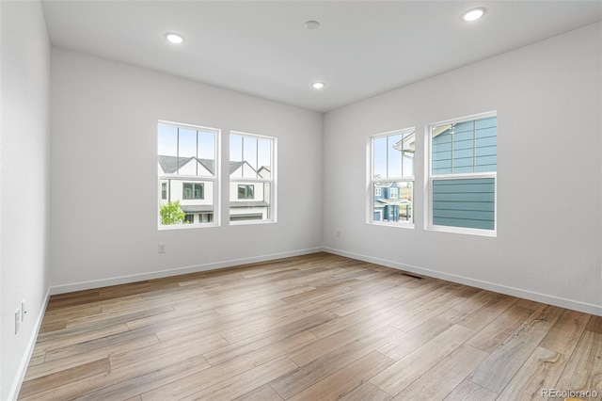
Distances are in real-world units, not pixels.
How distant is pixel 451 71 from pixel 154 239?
4.40m

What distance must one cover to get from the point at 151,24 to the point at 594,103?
13.8 ft

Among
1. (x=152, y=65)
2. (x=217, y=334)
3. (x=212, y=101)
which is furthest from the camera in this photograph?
(x=212, y=101)

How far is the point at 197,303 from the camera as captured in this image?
9.70 feet

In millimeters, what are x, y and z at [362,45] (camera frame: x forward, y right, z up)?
(3096, 658, 1651)

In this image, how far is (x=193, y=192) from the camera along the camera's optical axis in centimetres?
420

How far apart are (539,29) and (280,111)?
11.4 ft

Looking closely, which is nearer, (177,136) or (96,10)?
(96,10)

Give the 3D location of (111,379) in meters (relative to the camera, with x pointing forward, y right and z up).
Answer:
(1.75, -1.14, -1.08)

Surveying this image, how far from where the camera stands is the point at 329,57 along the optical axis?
3385mm

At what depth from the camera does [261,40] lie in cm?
302

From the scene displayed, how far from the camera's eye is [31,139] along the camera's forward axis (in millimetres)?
2143

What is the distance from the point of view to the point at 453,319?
2605 mm

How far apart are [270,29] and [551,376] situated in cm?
347

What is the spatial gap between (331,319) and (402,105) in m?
3.22

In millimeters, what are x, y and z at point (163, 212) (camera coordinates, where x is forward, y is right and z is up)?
(3961, -1882, -161)

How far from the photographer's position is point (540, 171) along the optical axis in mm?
3008

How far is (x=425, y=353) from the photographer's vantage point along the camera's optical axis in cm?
205

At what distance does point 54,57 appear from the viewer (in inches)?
124

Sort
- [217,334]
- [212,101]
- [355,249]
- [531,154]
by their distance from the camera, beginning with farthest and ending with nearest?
[355,249], [212,101], [531,154], [217,334]

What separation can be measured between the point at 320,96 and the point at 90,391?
439 cm

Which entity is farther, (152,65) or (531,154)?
(152,65)
